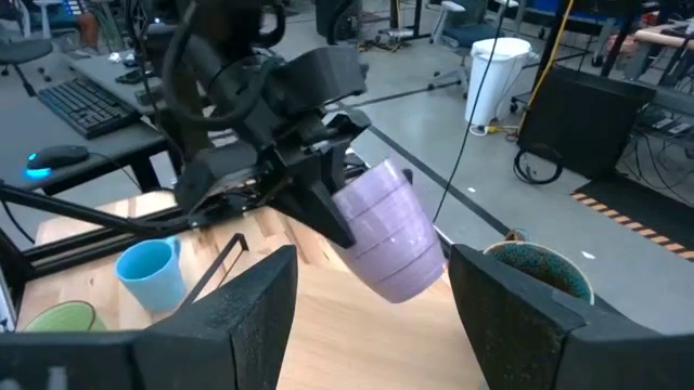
straight-line distance point (462, 75) to point (30, 249) (centimetres) = 369.4
distance from camera to point (211, 90) (centimetres) = 26.3
point (279, 256) depth (centimetres) = 9.6
